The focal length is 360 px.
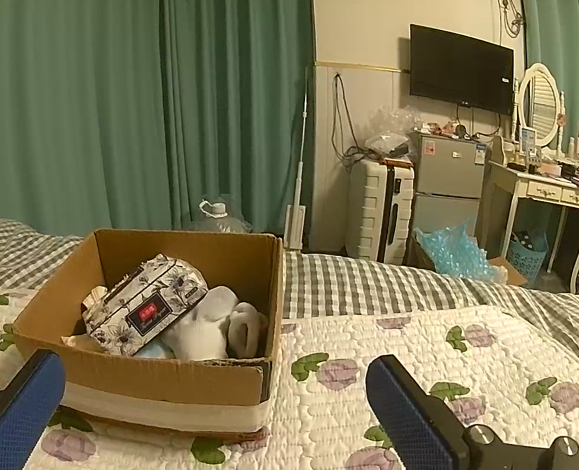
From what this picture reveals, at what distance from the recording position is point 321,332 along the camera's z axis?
41.9 cm

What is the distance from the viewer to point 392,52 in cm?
190.3

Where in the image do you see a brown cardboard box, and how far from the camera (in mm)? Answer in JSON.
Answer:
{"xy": [159, 378], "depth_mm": 234}

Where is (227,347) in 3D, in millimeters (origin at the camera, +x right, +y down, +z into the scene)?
(-58, 108, 337)

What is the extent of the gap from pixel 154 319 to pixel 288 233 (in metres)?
1.863

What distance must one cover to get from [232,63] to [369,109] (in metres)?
0.857

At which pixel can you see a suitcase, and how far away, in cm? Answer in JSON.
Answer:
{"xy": [383, 207], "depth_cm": 179.6}

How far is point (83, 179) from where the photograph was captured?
128.5 cm

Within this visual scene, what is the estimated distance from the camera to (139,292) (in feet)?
1.002

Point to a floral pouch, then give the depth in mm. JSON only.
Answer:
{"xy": [147, 308], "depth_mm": 305}

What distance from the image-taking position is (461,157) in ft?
5.657

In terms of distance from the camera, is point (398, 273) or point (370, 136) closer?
point (398, 273)

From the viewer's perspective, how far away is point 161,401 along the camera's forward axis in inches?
9.65

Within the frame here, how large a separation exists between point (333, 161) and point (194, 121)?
0.881 m

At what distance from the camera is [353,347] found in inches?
15.56

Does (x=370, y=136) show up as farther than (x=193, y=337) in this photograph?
Yes

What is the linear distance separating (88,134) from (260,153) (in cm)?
110.4

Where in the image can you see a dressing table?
[542,196]

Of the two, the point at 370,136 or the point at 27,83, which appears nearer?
the point at 27,83

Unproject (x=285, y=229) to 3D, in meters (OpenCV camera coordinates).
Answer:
(-0.021, -0.035, 2.191)

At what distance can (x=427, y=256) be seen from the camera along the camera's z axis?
158.4 centimetres
